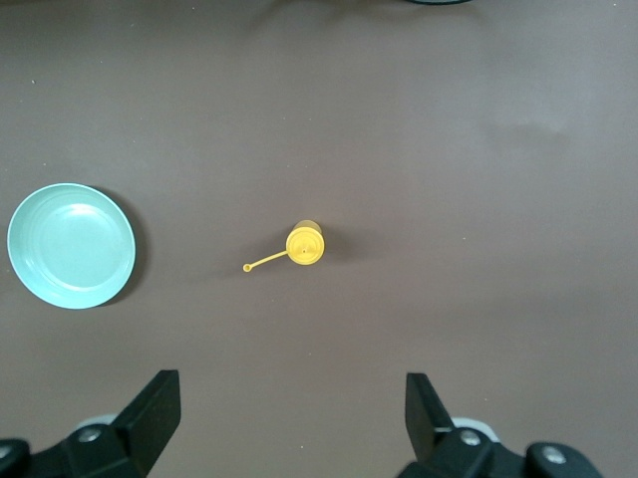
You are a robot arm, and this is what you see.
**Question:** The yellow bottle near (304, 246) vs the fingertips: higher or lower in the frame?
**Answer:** Higher.

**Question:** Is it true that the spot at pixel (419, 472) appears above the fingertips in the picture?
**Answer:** No.

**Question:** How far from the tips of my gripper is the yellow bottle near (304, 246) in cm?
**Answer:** 31.2 centimeters.

